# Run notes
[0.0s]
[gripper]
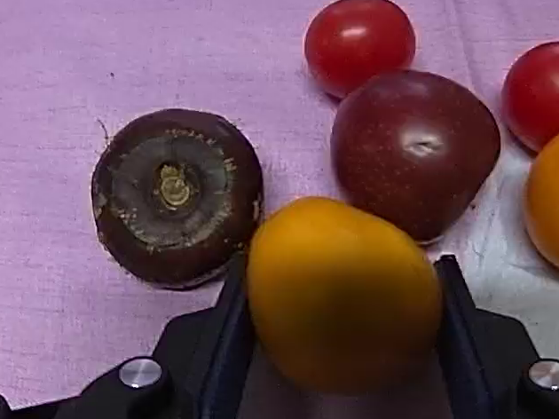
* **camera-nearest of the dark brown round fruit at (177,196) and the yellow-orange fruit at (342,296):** the yellow-orange fruit
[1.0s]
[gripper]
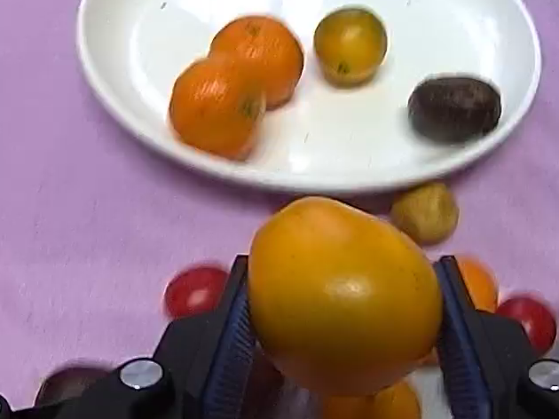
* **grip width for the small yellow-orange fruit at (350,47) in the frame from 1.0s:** 3.7cm
